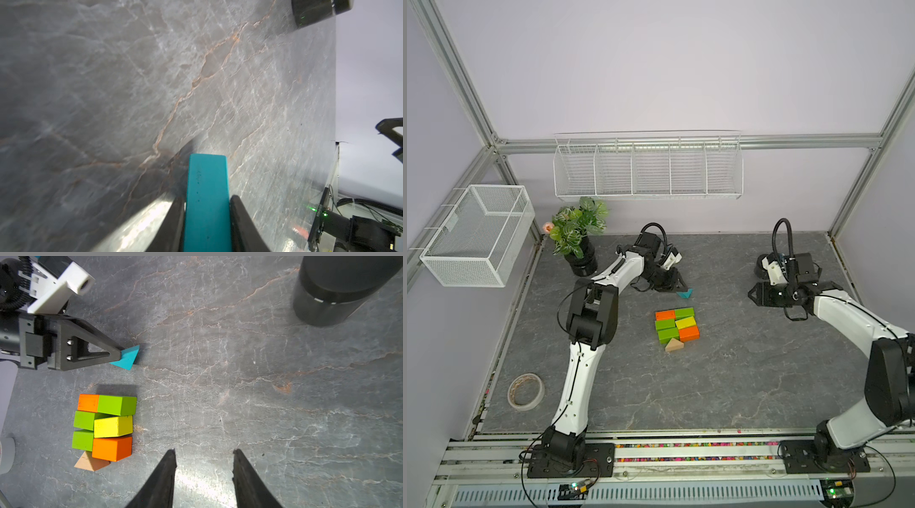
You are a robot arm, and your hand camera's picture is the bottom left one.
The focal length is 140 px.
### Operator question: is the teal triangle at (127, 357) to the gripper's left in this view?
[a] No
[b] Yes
[b] Yes

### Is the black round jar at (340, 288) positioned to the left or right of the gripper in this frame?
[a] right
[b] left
[a] right

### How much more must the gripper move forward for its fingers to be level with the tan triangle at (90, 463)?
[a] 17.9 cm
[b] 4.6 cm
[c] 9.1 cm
[c] 9.1 cm

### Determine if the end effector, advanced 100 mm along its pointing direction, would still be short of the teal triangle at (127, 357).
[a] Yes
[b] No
[a] Yes

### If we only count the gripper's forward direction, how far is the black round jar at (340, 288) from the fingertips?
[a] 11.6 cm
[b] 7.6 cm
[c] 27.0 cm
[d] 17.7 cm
[b] 7.6 cm

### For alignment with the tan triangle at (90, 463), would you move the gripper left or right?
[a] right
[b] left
[b] left

